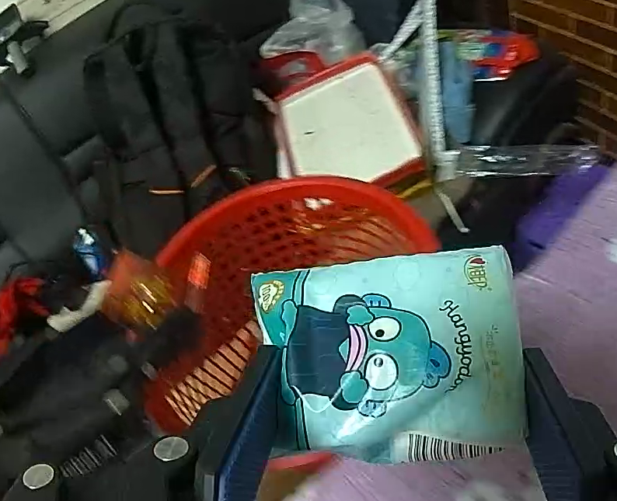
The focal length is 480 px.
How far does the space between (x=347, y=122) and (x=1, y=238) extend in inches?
31.25

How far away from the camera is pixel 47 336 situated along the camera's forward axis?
0.712ft

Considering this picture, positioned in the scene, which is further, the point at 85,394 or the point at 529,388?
the point at 85,394

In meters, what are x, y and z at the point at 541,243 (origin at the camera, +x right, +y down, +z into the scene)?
(0.443, -0.011, 0.836)

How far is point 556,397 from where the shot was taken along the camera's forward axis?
8.3cm

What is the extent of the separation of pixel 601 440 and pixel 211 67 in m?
0.793

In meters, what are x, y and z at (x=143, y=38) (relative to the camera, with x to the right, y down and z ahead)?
(-0.292, -0.348, 0.716)

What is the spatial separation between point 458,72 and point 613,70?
33.5 cm

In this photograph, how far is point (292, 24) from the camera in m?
0.930

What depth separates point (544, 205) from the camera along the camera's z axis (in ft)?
2.919

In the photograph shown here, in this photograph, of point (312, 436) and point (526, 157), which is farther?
point (526, 157)

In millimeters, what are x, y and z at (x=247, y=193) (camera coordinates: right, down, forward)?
(-45, -42, 347)

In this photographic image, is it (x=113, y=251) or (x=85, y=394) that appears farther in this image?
(x=113, y=251)

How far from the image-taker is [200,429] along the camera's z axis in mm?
86

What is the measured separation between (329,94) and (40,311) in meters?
0.759

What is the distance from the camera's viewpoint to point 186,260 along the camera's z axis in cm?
34.3

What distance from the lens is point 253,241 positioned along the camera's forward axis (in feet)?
1.208

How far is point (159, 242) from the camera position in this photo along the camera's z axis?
844 mm

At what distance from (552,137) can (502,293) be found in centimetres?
96.3

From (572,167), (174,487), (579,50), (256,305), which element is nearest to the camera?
(174,487)

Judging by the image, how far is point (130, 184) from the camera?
838 millimetres

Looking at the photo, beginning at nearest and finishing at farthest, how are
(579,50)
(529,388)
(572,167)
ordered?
(529,388)
(572,167)
(579,50)

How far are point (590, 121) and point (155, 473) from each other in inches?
44.53
